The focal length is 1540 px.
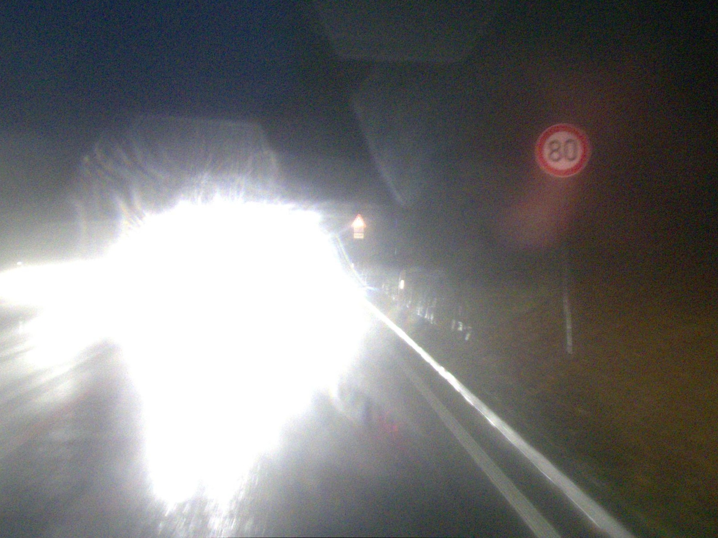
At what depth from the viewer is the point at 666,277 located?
19229mm

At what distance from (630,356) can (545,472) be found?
584 centimetres

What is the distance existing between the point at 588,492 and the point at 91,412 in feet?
21.3

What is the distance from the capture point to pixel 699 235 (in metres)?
20.3

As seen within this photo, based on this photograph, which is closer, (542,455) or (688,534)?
(688,534)

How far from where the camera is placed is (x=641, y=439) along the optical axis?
1129 cm

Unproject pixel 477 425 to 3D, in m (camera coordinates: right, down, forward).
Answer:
(0.99, 1.30, 12.88)

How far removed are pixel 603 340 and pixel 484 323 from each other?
4277 mm

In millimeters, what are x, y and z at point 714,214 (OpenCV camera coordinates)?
(4729, -721, 20559)

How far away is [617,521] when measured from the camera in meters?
8.27

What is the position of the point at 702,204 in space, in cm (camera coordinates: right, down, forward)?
(467, -88, 2104)

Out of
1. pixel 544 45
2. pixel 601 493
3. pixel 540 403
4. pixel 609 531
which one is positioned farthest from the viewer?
pixel 544 45

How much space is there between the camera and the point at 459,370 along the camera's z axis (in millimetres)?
18273

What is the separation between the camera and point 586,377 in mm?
15646

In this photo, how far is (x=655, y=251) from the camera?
69.0 feet

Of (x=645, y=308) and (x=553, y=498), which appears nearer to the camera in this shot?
(x=553, y=498)

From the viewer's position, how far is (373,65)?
155ft

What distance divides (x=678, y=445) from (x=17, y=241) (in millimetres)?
25255

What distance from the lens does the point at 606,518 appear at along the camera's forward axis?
27.7ft

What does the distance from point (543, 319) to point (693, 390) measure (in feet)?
27.0

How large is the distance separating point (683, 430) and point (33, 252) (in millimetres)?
25081

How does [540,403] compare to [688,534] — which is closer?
[688,534]

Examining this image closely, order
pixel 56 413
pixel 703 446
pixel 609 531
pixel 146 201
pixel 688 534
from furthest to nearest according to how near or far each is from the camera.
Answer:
pixel 146 201
pixel 56 413
pixel 703 446
pixel 609 531
pixel 688 534
